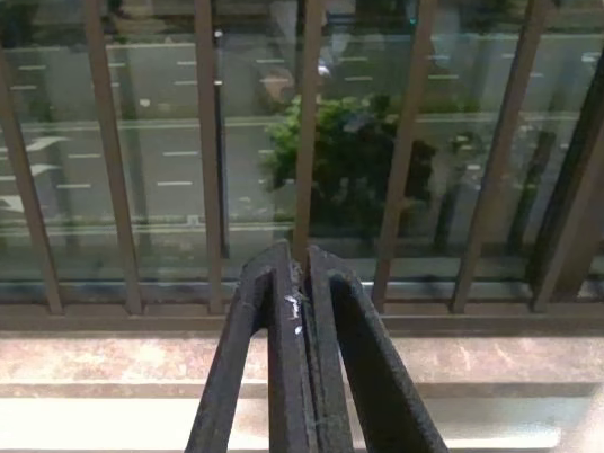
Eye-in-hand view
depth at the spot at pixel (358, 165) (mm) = 1012
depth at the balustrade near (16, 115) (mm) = 907
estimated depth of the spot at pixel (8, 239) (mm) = 1054
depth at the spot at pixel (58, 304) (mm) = 1094
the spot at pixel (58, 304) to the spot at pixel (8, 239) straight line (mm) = 123
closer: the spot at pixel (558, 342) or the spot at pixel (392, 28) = spot at pixel (392, 28)
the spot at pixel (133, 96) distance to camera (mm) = 916
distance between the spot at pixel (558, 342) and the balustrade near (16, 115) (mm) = 864
